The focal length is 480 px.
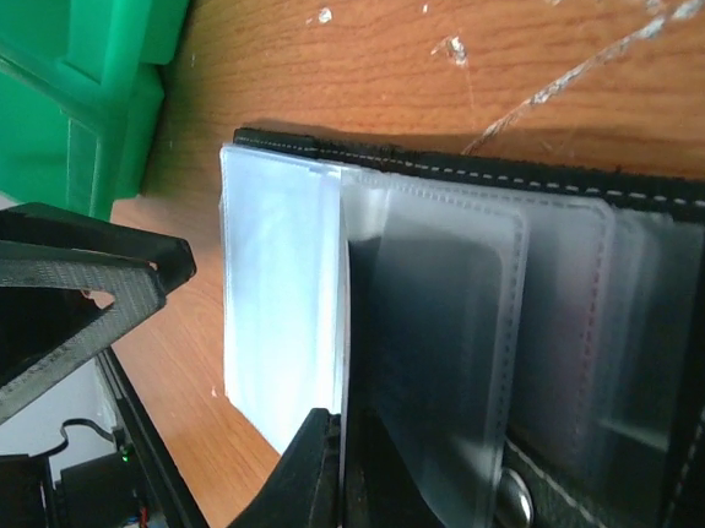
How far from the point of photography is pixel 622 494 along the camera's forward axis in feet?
0.222

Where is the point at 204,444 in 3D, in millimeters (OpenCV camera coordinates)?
(-83, 101, 265)

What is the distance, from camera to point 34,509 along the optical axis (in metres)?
0.350

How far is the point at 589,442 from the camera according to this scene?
0.070m

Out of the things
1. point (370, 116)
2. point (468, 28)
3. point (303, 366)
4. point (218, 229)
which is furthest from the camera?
point (218, 229)

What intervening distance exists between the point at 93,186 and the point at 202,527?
216mm

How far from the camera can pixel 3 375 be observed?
6.06 inches

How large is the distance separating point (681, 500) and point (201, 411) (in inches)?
9.48

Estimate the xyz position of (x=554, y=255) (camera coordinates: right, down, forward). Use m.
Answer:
(0.029, -0.001, 0.071)

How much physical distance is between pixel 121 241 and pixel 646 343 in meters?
0.172

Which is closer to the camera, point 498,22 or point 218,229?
point 498,22

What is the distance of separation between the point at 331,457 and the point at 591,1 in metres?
0.078

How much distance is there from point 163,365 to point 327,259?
246mm

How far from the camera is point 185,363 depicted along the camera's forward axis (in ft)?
0.904

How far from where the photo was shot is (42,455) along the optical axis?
15.42 inches

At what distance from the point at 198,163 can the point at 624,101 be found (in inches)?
7.28

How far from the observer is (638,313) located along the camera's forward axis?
0.064m

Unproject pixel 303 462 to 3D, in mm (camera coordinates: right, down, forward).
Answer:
(-7, 28, 66)

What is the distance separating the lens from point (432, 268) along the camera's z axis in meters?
0.088

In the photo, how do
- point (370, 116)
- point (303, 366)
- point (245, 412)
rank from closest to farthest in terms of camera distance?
1. point (370, 116)
2. point (303, 366)
3. point (245, 412)

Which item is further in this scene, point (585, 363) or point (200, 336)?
point (200, 336)

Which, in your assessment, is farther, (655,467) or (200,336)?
(200,336)

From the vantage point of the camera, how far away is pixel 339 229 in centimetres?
11.5
